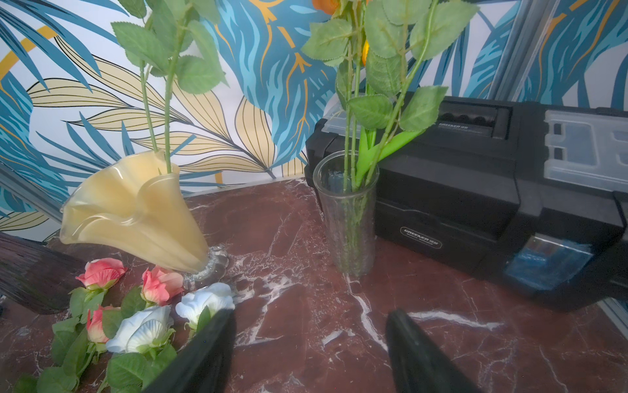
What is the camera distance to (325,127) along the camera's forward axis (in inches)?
14.44

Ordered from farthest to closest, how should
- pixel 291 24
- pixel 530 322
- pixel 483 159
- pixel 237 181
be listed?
1. pixel 237 181
2. pixel 291 24
3. pixel 530 322
4. pixel 483 159

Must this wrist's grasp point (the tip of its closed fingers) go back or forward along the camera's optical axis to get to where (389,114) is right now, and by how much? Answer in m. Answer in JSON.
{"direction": "forward", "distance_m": 0.128}

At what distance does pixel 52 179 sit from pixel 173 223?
1.946 feet

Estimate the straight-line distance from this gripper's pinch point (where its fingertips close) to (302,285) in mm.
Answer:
313

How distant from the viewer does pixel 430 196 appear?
0.284m

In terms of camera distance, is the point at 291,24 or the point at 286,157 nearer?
the point at 291,24

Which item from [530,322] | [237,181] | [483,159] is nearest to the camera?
[483,159]

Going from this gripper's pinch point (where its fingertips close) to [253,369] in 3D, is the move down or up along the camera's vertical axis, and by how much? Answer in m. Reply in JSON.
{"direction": "down", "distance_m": 0.191}

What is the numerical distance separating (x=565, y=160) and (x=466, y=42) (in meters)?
0.303

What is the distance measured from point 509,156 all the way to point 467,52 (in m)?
0.295

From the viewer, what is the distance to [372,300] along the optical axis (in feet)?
1.163

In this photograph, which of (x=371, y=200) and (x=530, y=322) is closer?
(x=371, y=200)

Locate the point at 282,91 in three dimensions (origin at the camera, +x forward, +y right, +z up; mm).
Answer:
(474, -56, 204)

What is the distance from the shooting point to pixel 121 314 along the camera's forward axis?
1.279 feet

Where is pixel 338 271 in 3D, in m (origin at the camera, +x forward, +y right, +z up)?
(0.396, 0.054, -0.131)

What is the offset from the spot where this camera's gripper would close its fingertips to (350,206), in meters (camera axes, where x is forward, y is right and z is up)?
(0.163, 0.049, 0.037)

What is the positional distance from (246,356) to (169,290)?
0.602ft

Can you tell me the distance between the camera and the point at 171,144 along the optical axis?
1.795ft

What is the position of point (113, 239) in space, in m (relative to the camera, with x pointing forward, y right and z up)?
(0.272, -0.240, -0.053)

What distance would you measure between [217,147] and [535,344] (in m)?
0.656

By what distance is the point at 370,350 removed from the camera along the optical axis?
1.025 feet

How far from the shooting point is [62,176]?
59.9cm

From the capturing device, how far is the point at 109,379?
0.308m

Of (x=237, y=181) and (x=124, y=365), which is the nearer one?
(x=124, y=365)

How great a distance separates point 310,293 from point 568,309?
34.4cm

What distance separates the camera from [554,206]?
216mm
